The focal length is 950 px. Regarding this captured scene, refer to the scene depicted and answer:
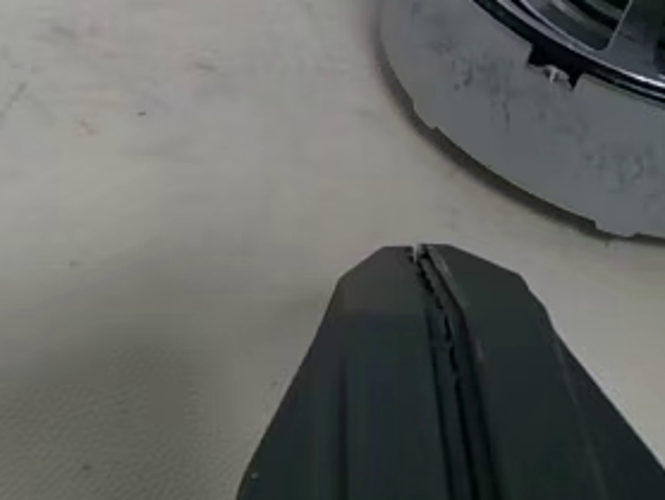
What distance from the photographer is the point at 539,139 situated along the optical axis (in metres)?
0.148

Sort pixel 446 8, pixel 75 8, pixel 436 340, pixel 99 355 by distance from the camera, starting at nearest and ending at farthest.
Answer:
pixel 436 340 < pixel 99 355 < pixel 446 8 < pixel 75 8

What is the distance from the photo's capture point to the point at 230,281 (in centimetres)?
14.0

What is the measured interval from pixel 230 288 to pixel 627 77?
0.215ft

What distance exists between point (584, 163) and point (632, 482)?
0.289 ft

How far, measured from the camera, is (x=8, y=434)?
0.119 meters

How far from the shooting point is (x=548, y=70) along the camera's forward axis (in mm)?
139

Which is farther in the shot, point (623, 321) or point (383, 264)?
point (623, 321)

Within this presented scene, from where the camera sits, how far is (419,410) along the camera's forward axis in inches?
2.68

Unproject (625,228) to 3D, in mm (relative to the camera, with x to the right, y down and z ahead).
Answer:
(48, -4, 153)

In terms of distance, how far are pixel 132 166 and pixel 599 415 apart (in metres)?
0.100

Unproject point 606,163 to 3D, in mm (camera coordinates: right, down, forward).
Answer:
(42, -13, 145)

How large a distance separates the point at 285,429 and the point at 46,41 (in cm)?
11.7

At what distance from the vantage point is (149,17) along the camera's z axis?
6.85 inches

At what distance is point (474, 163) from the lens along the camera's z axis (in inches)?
6.47

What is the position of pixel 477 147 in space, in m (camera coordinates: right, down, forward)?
(0.024, -0.017, 0.155)

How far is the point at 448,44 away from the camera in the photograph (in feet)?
0.497

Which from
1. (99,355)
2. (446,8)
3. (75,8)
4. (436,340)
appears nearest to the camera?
(436,340)

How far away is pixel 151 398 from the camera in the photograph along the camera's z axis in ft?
0.412

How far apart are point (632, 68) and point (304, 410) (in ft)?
0.295

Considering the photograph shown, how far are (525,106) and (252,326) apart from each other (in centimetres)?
5.4

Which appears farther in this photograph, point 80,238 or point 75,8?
point 75,8
